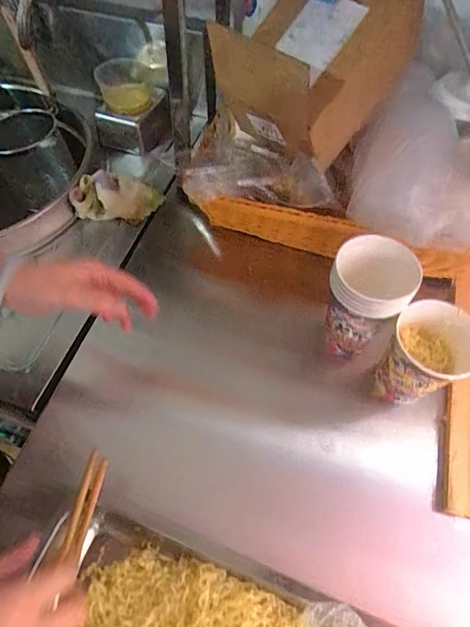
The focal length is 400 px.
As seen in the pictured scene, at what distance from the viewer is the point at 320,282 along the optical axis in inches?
24.47

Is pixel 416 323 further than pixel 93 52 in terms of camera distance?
No

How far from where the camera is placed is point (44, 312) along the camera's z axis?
1.272 ft

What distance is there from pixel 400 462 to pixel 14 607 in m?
1.893

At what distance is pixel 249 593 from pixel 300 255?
42.2cm

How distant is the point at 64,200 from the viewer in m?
0.609

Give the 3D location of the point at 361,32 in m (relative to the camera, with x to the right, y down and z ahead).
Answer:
(0.155, -0.345, 0.491)

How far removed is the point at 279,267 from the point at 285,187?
123mm

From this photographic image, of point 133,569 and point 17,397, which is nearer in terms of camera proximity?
point 133,569

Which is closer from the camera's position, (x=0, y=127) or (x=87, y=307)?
(x=87, y=307)

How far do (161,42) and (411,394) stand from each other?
26.37 inches

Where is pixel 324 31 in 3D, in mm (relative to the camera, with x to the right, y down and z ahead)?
(112, -351, 499)

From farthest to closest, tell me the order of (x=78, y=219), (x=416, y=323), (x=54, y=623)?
(x=78, y=219)
(x=416, y=323)
(x=54, y=623)

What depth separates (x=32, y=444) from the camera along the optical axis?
0.557 meters

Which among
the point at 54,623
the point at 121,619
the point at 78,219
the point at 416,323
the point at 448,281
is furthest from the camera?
the point at 78,219

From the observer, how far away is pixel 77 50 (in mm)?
724

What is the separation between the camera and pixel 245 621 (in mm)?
327

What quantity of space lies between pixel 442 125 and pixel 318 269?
0.813 ft

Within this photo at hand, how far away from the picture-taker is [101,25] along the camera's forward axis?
691mm

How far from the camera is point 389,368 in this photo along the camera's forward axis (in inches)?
16.87

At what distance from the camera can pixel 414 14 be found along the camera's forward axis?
16.73 inches

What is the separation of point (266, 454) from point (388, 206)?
1.917 meters

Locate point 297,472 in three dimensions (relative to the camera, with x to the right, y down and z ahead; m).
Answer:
(0.355, 0.906, 2.285)
